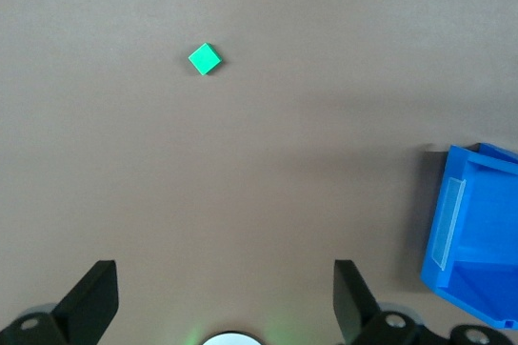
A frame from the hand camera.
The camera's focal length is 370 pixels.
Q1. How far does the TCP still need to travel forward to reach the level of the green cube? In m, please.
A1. About 0.409 m.

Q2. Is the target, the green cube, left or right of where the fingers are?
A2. Left.

